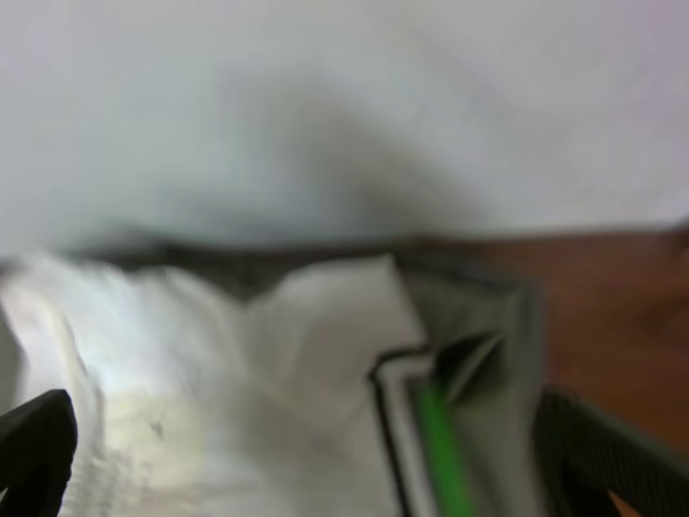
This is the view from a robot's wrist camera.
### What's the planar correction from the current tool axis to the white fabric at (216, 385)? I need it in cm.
3.7 left, then 6.4 down

